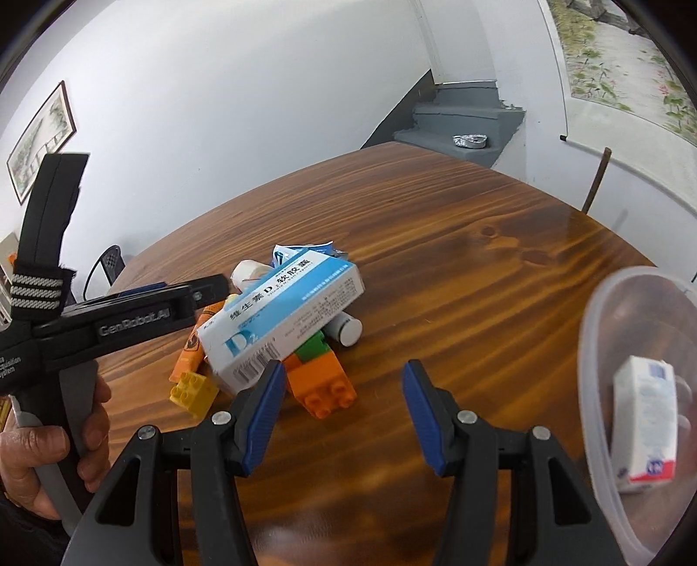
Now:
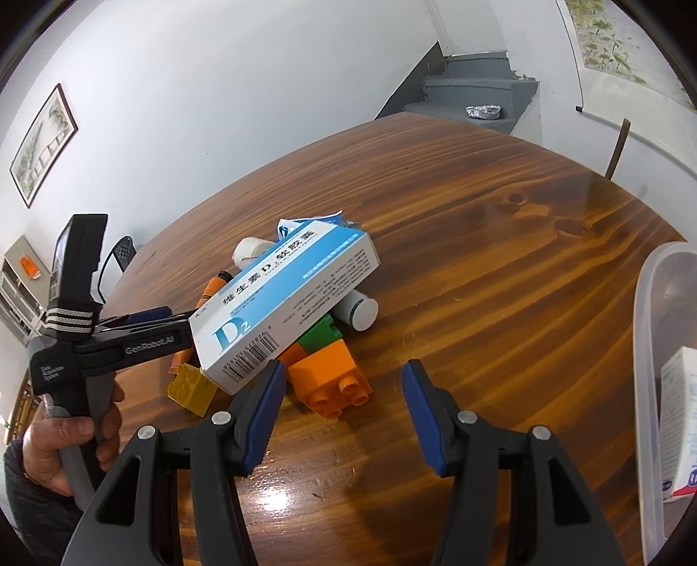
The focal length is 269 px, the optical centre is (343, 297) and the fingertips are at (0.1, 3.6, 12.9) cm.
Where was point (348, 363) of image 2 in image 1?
[338, 370]
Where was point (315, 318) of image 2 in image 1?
[310, 333]
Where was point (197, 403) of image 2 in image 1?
[198, 407]
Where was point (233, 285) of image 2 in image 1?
[237, 303]
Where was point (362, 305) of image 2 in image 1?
[348, 325]
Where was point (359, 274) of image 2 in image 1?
[347, 298]
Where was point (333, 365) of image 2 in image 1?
[325, 372]
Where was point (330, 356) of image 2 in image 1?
[322, 364]
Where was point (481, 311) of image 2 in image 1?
[450, 330]
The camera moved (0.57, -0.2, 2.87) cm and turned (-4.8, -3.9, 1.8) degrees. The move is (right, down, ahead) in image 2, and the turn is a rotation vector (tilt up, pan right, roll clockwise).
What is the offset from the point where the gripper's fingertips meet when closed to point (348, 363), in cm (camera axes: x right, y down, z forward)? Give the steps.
In image 1: (338, 370)
Lens distortion: too large to triangulate
Depth ~ 11.7 cm
Right of the camera = (x - centre x) * depth / focal length = (348 - 343) * 11.7 / 269 = 0.2 cm
Down from the camera = (y - centre y) * depth / focal length = (363 - 297) * 11.7 / 269 = 2.9 cm
From the fingertips = (right, down, depth) - fingertips = (0.2, 2.9, 11.7) - (0.1, 3.6, 12.9) = (0.1, -0.7, -1.2) cm
Between the fingers? maybe
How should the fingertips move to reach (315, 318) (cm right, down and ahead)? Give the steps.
In image 1: (310, 333)
Lens distortion: small
Corrected for the turn = (310, 333) rotated by (4.8, 3.9, -1.8) degrees = (329, 311)
Parallax in x = 329 - 315 = 14 px
Pixels from centre = 329 - 343 = -14 px
Depth = (focal length * move right - pixels from centre * move ahead) / parallax = (269 * 0.57 - (-14) * 2.87) / 14 = (153.33 - (-40.18)) / 14 = 193.51 / 14 = 13.8 cm
Right of the camera = (x - centre x) * depth / focal length = (315 - 343) * 13.8 / 269 = -1.4 cm
Down from the camera = (y - centre y) * depth / focal length = (318 - 297) * 13.8 / 269 = 1.1 cm
From the fingertips = (right, down, depth) - fingertips = (-1.4, 1.1, 13.8) - (0.1, 3.6, 12.9) = (-1.5, -2.5, 0.9) cm
Between the fingers? no
